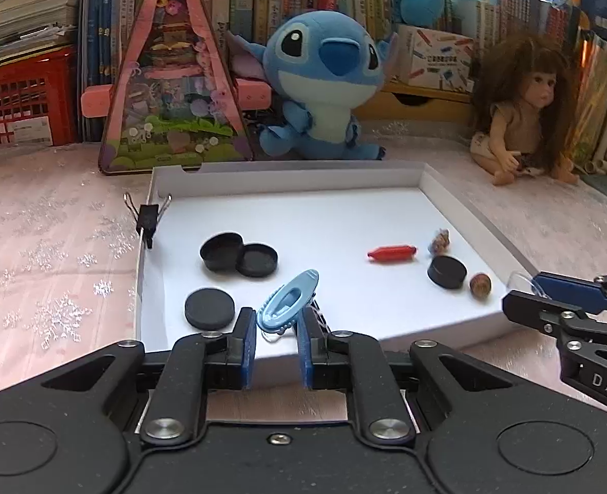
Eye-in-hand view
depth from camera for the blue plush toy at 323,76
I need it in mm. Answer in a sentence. It's about 400 mm away.
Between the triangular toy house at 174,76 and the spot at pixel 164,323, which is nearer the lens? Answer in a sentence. The spot at pixel 164,323 sits closer.
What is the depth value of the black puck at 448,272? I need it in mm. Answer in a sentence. That's 303 mm.
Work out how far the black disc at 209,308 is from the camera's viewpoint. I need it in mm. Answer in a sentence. Its depth is about 245 mm.
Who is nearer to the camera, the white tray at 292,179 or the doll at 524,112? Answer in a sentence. The white tray is closer to the camera.
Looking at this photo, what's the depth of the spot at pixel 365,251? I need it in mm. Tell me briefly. 329 mm or so.
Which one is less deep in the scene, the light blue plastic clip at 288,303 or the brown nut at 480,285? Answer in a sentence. The nearer one is the light blue plastic clip.
